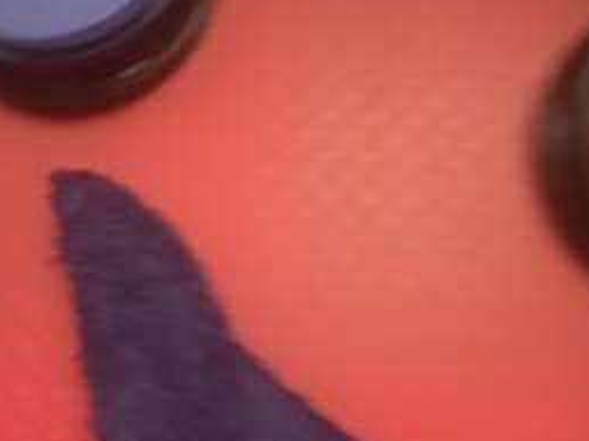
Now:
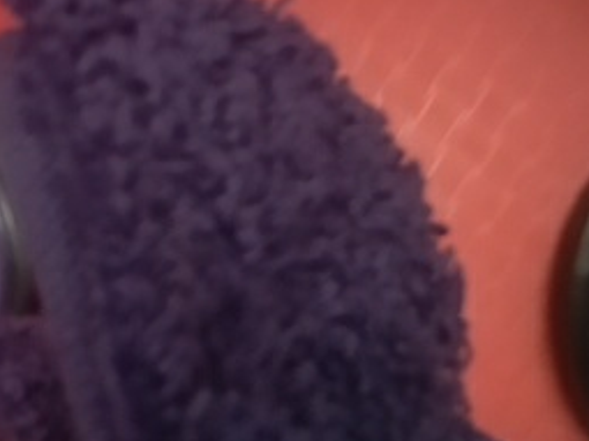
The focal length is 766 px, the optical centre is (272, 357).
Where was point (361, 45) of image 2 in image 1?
out of view
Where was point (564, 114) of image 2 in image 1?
[568, 5]
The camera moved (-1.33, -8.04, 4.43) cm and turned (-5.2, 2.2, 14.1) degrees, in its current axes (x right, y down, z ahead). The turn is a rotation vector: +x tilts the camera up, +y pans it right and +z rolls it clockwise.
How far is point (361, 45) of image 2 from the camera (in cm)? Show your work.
Same point in image 1: out of view, so can't triangulate
Depth by eye ≈ 14.7 cm
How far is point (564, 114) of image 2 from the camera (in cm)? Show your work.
Same point in image 1: (568, 5)
Lens distortion: too large to triangulate
Depth by eye ≈ 14.9 cm
